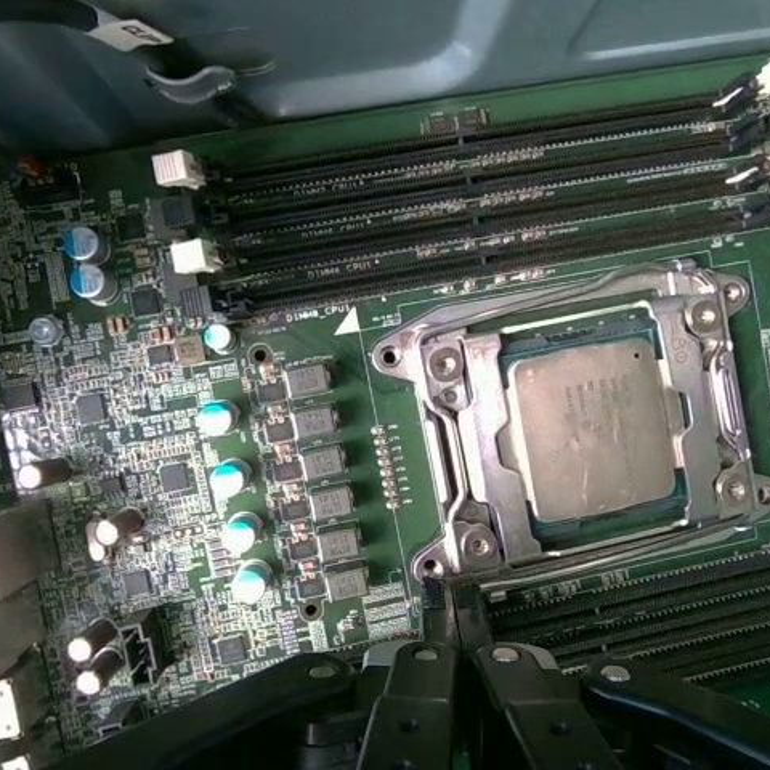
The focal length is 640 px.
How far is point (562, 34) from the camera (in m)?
0.146
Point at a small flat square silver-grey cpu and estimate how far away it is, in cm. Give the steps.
Location: (597, 427)
Edge pixels: (574, 348), (604, 513)
Apparent span = √((604 − 574)² + (513 − 348)²) = 168 px
Physical span ≈ 4.3 cm
Depth = focal length × physical span ÷ apparent span = 640 × 4.3 ÷ 168 = 16.4 cm
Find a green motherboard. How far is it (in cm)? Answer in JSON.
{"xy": [149, 480], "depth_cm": 16.1}
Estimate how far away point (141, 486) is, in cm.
16.0
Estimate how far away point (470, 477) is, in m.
0.163
